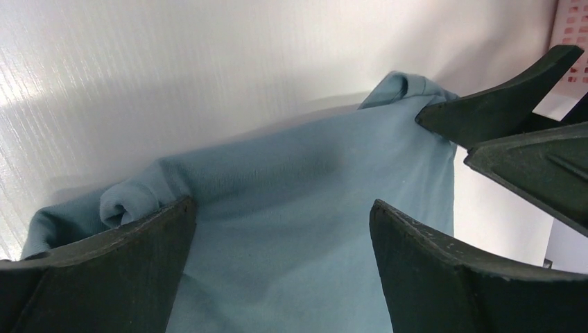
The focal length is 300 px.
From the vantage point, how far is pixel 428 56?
23.6cm

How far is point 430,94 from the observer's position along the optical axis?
0.243 meters

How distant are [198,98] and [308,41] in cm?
7.2

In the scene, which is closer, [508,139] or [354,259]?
[508,139]

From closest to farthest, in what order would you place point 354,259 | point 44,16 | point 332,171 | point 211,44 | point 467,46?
1. point 44,16
2. point 211,44
3. point 332,171
4. point 354,259
5. point 467,46

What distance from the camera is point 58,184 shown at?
122 millimetres

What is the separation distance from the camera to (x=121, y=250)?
0.086 meters

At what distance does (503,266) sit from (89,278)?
10.0cm

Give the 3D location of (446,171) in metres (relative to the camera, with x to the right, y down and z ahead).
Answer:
(0.143, 0.003, 0.278)

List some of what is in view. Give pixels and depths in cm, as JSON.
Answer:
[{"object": "shirt", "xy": [306, 201], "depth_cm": 19.2}]

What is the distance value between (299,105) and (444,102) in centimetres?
13.1

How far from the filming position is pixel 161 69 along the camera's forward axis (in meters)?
0.133

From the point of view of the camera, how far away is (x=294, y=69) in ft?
0.563

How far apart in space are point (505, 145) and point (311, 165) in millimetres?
104

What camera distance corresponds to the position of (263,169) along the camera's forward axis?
0.552 ft

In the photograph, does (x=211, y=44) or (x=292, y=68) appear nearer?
(x=211, y=44)

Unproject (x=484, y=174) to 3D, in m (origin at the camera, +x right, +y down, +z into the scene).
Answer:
(0.101, 0.003, 0.156)

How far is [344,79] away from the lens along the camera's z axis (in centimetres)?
19.4
